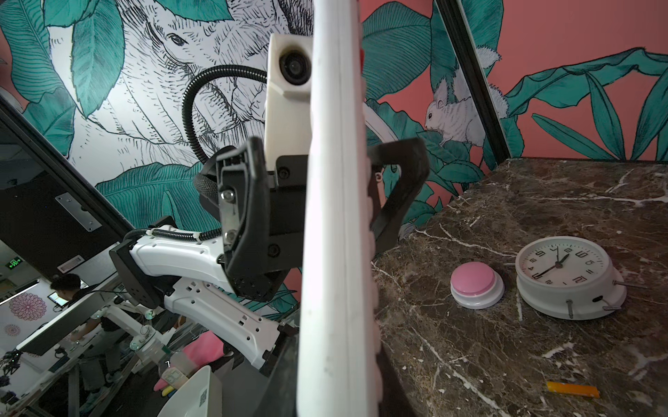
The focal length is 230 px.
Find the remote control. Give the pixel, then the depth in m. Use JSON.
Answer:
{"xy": [336, 216], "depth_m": 0.062}

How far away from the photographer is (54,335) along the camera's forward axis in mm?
635

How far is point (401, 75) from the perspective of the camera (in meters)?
0.652

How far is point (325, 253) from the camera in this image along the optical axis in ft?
0.197

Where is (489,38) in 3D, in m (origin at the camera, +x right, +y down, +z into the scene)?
(0.406, -0.426, 0.599)

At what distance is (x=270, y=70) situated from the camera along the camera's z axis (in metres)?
0.155

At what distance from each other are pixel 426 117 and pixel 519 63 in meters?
0.228

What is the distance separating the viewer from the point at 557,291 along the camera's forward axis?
313 mm

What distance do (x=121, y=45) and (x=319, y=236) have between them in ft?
2.436

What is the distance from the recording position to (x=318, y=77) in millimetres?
73

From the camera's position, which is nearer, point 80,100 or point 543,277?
point 543,277

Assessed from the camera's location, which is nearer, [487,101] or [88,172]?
[88,172]

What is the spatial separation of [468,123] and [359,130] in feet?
2.676

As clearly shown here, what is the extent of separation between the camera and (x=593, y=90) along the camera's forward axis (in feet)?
1.566

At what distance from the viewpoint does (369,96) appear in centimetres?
65.0

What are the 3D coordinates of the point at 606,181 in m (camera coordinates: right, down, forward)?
(0.539, -0.064, 0.458)

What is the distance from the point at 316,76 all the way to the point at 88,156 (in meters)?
0.770
